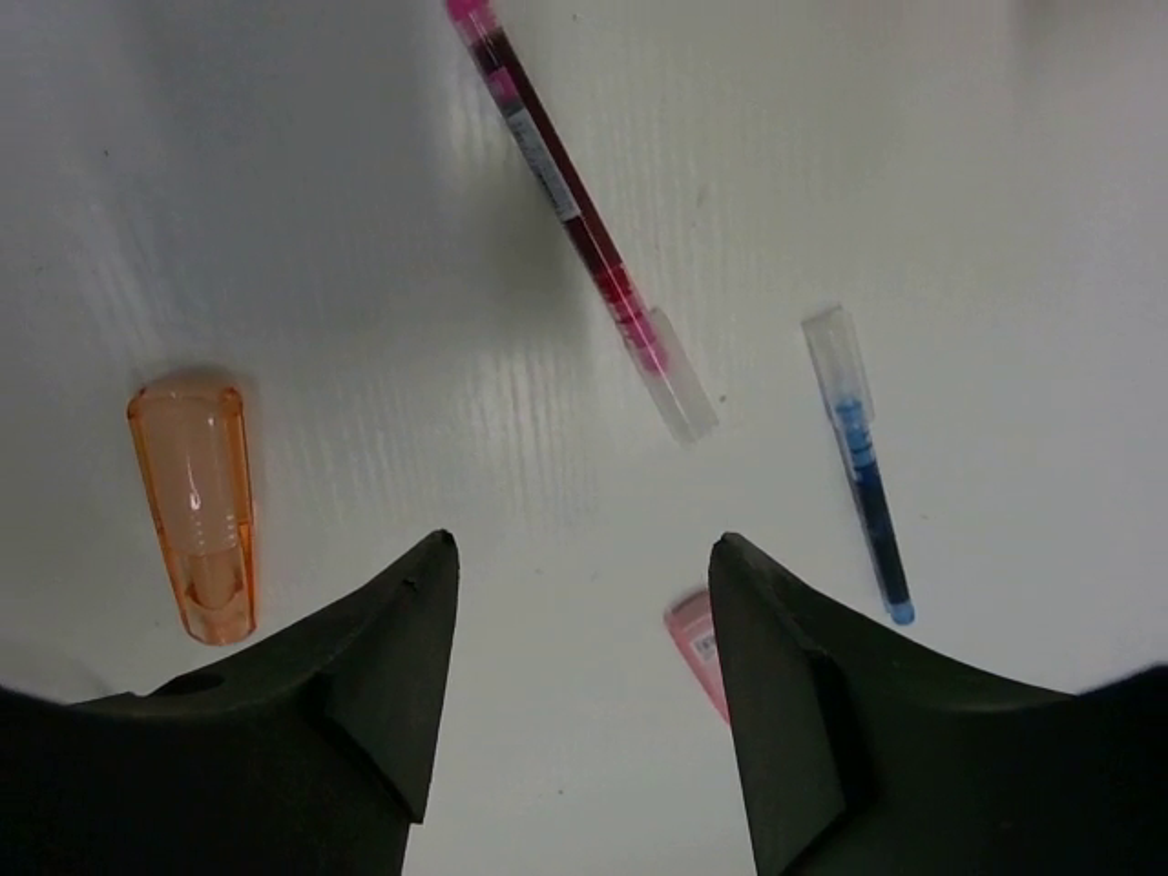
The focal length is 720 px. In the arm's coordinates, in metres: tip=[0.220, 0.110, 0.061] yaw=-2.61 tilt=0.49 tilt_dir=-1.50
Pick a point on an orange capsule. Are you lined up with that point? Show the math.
Orange capsule: pixel (185, 418)
Spot straight below the gripper: (524, 410)
Error right in the picture ≈ -0.092 m
Error up in the picture ≈ 0.010 m
Picture right, in the arm's axes = (cos(yaw), sin(yaw)) = (cos(-2.61), sin(-2.61)) = (-0.862, -0.507)
Picture up, in the arm's axes = (-sin(yaw), cos(yaw)) = (0.507, -0.862)
Move = error right · picture right + error up · picture up = -0.092 · (-0.862, -0.507) + 0.010 · (0.507, -0.862) = (0.084, 0.038) m
Goal = tip + move = (0.220, 0.110) + (0.084, 0.038) = (0.304, 0.148) m
Distance to move = √(0.084² + 0.038²) = 0.092 m
Lined up (within 0.02 m)? 0.092 ≥ 0.02, so no
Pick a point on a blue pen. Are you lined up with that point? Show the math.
Blue pen: pixel (829, 333)
Spot straight below the gripper: (524, 410)
Error right in the picture ≈ 0.102 m
Error up in the picture ≈ 0.018 m
Picture right, in the arm's axes = (cos(yaw), sin(yaw)) = (cos(-2.61), sin(-2.61)) = (-0.862, -0.507)
Picture up, in the arm's axes = (-sin(yaw), cos(yaw)) = (0.507, -0.862)
Move = error right · picture right + error up · picture up = 0.102 · (-0.862, -0.507) + 0.018 · (0.507, -0.862) = (-0.079, -0.067) m
Goal = tip + move = (0.220, 0.110) + (-0.079, -0.067) = (0.141, 0.043) m
Distance to move = √((-0.079)² + (-0.067)²) = 0.104 m
Lined up (within 0.02 m)? 0.104 ≥ 0.02, so no
